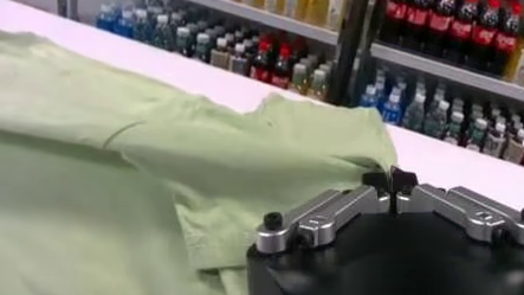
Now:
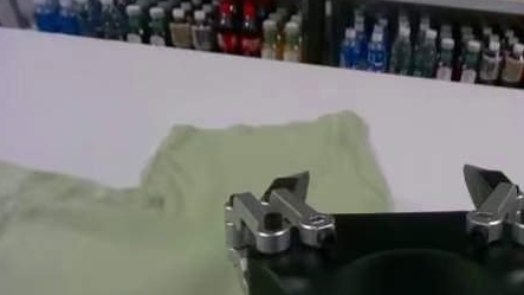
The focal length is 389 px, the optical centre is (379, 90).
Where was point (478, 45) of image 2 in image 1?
[485, 123]
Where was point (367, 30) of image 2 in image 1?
[386, 90]
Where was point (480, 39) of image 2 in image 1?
[488, 118]
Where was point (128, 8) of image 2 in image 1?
[178, 29]
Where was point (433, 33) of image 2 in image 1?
[446, 105]
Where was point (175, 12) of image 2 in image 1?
[219, 40]
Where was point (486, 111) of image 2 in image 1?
[484, 176]
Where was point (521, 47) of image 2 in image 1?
out of view
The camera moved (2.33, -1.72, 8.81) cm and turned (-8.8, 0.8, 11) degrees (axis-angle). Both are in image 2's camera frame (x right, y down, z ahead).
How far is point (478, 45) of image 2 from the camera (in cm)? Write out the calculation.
In image 1: (485, 123)
Lens distortion: small
Without the rotation = (485, 123) rotated by (8.8, -0.8, -11) degrees = (478, 43)
Disparity in y = 43 − 45 = -2 px, too small to triangulate
Depth by eye ≈ 117.9 cm
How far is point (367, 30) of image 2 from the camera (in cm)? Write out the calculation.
In image 1: (386, 90)
Lens distortion: small
Without the rotation = (386, 90) rotated by (8.8, -0.8, -11) degrees = (375, 29)
Disparity in x = 375 − 367 = 8 px, too small to triangulate
Depth by eye ≈ 127.5 cm
